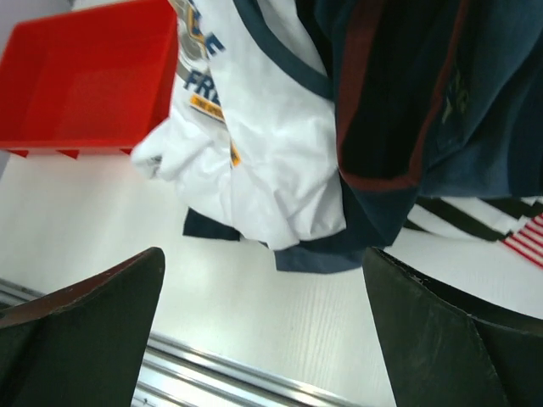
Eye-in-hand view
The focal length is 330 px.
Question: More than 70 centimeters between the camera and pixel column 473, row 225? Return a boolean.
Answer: False

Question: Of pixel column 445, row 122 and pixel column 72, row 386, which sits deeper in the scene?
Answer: pixel column 445, row 122

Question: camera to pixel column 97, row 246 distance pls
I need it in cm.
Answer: 56.6

